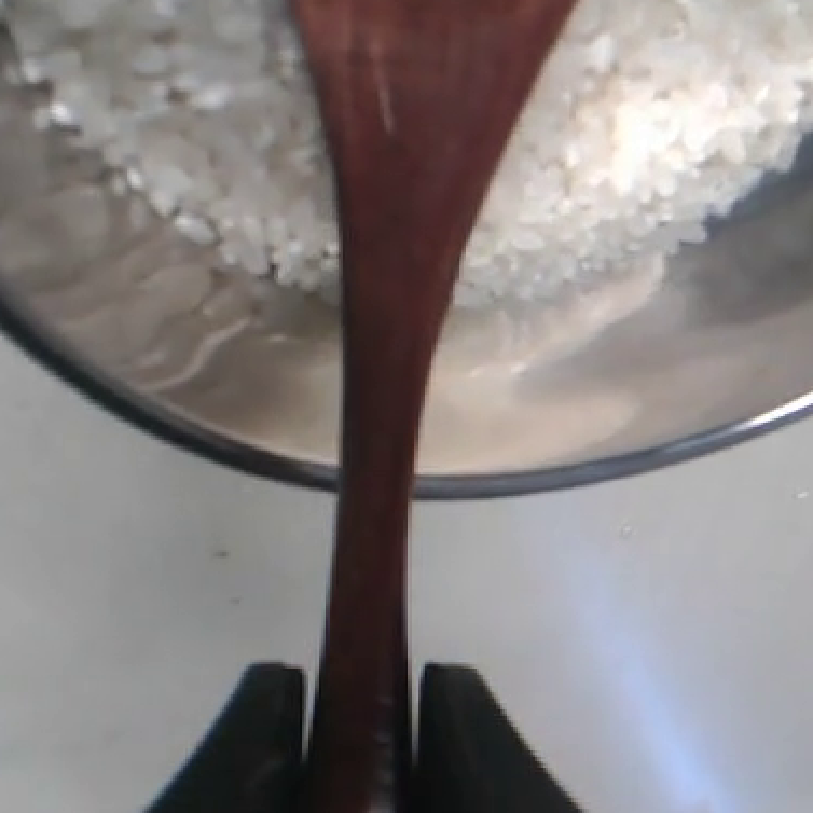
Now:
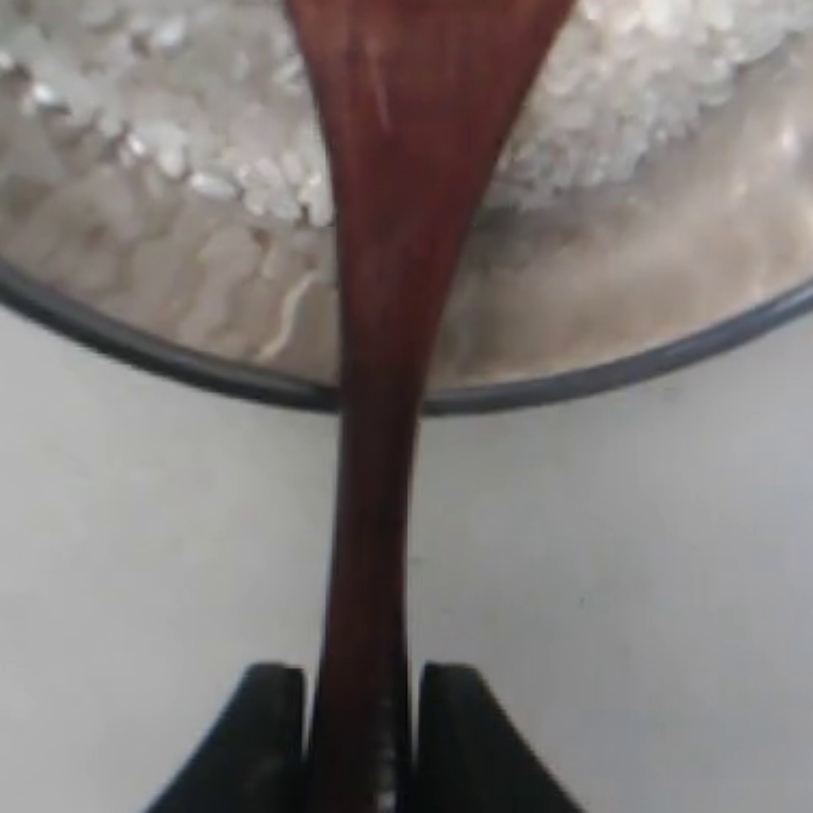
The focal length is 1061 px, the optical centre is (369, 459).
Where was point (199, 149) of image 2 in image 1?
[195, 195]
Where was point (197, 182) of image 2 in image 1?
[181, 222]
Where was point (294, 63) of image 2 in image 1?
[312, 146]
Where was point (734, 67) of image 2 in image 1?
[658, 224]
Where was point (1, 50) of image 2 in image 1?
[32, 64]
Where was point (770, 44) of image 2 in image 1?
[693, 212]
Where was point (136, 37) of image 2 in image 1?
[177, 91]
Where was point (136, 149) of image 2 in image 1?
[133, 181]
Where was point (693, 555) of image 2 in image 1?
[462, 577]
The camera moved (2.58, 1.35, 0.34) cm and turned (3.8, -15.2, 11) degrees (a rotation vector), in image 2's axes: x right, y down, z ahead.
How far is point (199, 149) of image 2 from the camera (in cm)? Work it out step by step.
In image 1: (195, 195)
Lens distortion: small
Corrected for the turn = (195, 195) rotated by (-3.8, 15.2, -11) degrees = (438, 282)
Parallax in x = 438 - 199 = 239 px
Pixels from centre = 438 - 369 = 69 px
Depth = (focal length · move right - pixels from centre · move ahead) / parallax = (1061 · 2.58 - 69 · 0.34) / 239 = (2737.38 - 23.46) / 239 = 2713.92 / 239 = 11.4 cm
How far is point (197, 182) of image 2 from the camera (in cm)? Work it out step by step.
In image 1: (181, 222)
Lens distortion: small
Corrected for the turn = (181, 222) rotated by (-3.8, 15.2, -11) degrees = (430, 310)
Parallax in x = 430 - 197 = 233 px
Pixels from centre = 430 - 369 = 61 px
Depth = (focal length · move right - pixels from centre · move ahead) / parallax = (1061 · 2.58 - 61 · 0.34) / 233 = (2737.38 - 20.74) / 233 = 2716.64 / 233 = 11.7 cm
